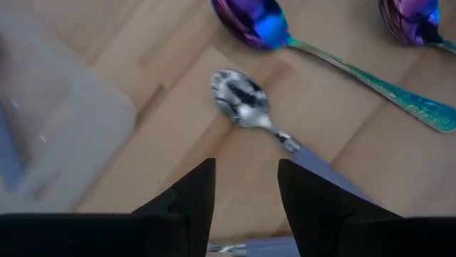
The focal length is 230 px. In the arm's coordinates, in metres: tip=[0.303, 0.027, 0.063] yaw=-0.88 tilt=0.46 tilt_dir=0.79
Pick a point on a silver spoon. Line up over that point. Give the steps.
Silver spoon: at (241, 97)
Spot straight below the gripper: (247, 165)
Gap right in the picture ~ -0.005 m
Gap up in the picture ~ 0.050 m
Picture right, in the arm's axes = (cos(yaw), sin(yaw)) = (cos(-0.88), sin(-0.88)) = (0.637, -0.771)
Picture up, in the arm's axes = (-sin(yaw), cos(yaw)) = (0.771, 0.637)
Move = gap right * picture right + gap up * picture up = -0.005 * (0.637, -0.771) + 0.050 * (0.771, 0.637) = (0.035, 0.036) m
Target = tip + move = (0.303, 0.027) + (0.035, 0.036) = (0.338, 0.063) m
Length of the move = sqrt(0.035**2 + 0.036**2) = 0.050 m
Lined up before the move (within 0.02 m)? 0.050 >= 0.02, so no
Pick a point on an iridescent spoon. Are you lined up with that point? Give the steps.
Iridescent spoon: at (252, 18)
Spot straight below the gripper: (247, 165)
Gap right in the picture ~ 0.004 m
Gap up in the picture ~ 0.105 m
Picture right, in the arm's axes = (cos(yaw), sin(yaw)) = (cos(-0.88), sin(-0.88)) = (0.637, -0.771)
Picture up, in the arm's axes = (-sin(yaw), cos(yaw)) = (0.771, 0.637)
Move = gap right * picture right + gap up * picture up = 0.004 * (0.637, -0.771) + 0.105 * (0.771, 0.637) = (0.084, 0.064) m
Target = tip + move = (0.303, 0.027) + (0.084, 0.064) = (0.387, 0.091) m
Length of the move = sqrt(0.084**2 + 0.064**2) = 0.106 m
Lined up (within 0.02 m)? 0.106 >= 0.02, so no
